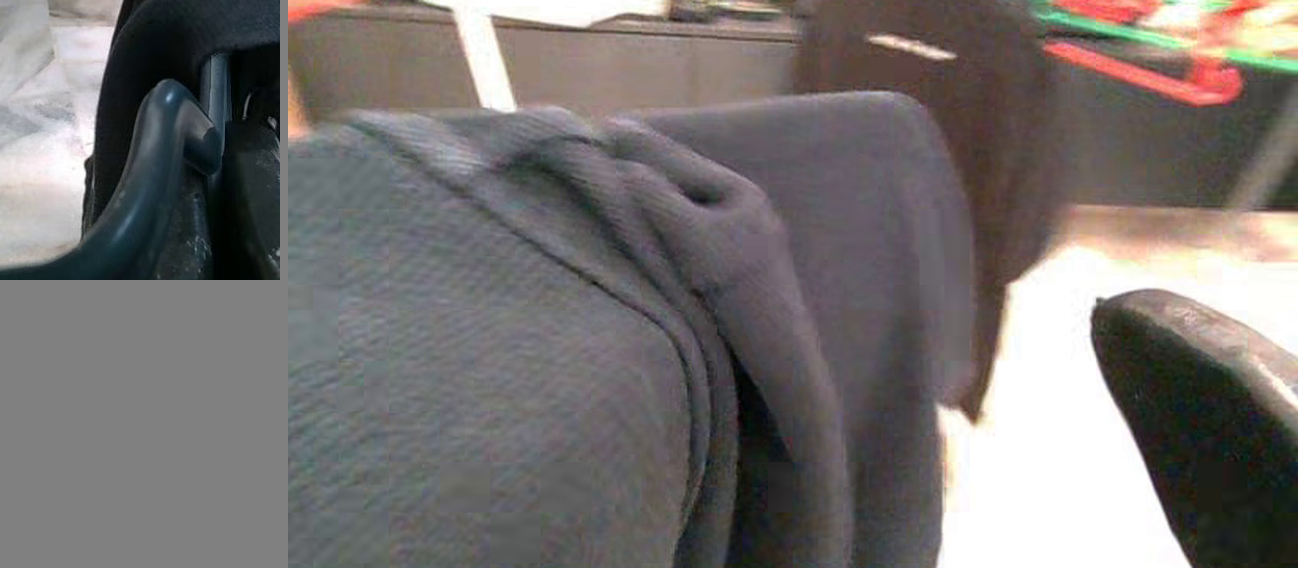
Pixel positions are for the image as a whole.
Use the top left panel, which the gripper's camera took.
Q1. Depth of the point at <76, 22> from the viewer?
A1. Around 1116 mm.

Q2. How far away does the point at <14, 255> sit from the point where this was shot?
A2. Around 840 mm.

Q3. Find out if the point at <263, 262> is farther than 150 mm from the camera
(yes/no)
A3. No.

